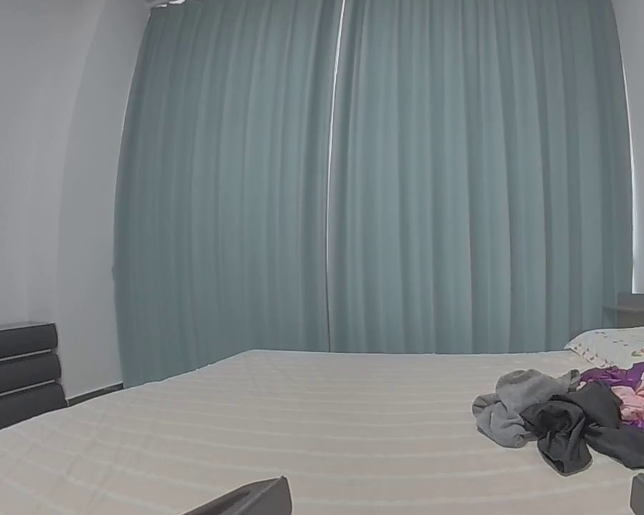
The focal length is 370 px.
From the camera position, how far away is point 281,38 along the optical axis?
2.325 m

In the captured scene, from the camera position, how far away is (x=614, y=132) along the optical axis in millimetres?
1579

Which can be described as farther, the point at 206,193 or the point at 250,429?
the point at 206,193

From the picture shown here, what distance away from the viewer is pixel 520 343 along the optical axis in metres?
1.693

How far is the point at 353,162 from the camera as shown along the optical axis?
208.0cm

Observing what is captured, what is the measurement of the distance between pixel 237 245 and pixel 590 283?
2.035 meters

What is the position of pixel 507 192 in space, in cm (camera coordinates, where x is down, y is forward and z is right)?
(-36.8, 177.0, 94.7)

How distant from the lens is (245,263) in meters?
2.286

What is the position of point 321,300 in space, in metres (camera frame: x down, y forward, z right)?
(0.235, 2.094, -0.007)

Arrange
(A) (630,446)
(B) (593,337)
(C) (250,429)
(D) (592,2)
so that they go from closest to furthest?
(A) (630,446), (C) (250,429), (B) (593,337), (D) (592,2)

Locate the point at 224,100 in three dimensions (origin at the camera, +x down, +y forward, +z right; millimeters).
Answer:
(-1004, 2432, -667)

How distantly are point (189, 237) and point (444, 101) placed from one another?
1.738m

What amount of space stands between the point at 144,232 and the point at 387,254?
5.587 ft

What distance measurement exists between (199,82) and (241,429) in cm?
242.3

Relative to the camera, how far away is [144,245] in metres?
2.602

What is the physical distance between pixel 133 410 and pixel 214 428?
30.6cm

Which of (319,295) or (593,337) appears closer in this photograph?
(593,337)

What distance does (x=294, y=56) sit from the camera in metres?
2.277

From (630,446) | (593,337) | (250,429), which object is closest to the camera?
(630,446)

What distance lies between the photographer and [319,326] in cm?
209.1

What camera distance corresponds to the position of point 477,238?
71.32 inches

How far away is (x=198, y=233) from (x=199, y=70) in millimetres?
1133

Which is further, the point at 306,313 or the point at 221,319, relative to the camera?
the point at 221,319
